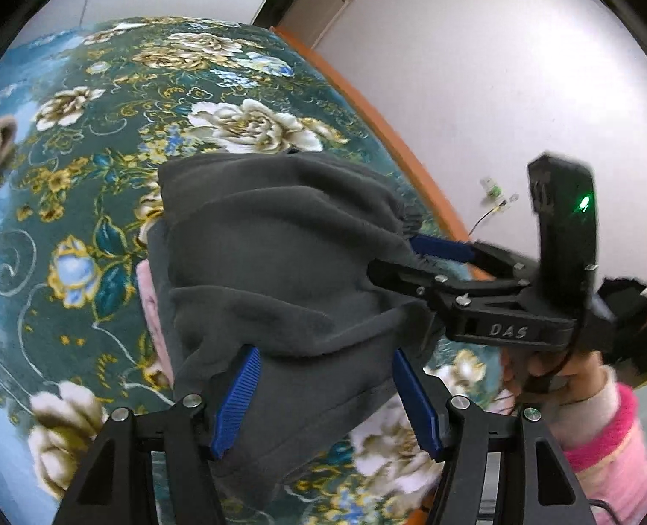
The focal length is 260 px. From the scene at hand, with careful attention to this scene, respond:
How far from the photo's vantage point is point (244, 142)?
1.350ft

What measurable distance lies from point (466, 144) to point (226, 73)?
62.69 inches

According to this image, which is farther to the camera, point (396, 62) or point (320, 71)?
point (396, 62)

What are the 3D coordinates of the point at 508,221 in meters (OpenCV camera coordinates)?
(1.233, -0.293, 1.423)

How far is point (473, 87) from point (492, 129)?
33.7cm

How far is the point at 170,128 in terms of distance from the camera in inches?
13.50

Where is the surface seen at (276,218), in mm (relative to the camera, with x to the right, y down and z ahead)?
(-28, -26, 151)

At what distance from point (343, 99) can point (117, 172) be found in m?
0.73

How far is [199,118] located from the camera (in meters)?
0.39

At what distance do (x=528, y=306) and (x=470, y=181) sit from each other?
1789mm

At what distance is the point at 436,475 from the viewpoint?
28.7 cm

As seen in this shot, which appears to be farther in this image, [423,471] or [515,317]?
[423,471]

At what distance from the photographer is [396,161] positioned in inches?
27.36

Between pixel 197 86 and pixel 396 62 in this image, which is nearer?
pixel 197 86

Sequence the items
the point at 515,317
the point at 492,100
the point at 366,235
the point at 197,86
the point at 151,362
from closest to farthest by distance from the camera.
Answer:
1. the point at 515,317
2. the point at 366,235
3. the point at 151,362
4. the point at 197,86
5. the point at 492,100

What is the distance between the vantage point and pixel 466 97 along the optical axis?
1.35 meters

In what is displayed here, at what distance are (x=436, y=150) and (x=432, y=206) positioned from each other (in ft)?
4.26

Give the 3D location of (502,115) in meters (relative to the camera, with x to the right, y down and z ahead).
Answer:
(1.172, -0.996, 1.225)

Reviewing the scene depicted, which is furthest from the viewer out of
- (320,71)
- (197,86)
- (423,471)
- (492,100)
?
(492,100)

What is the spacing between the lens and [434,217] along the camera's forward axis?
646mm

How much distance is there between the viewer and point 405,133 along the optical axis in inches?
69.69

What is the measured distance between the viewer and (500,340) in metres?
0.10

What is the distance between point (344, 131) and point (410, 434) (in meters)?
0.66
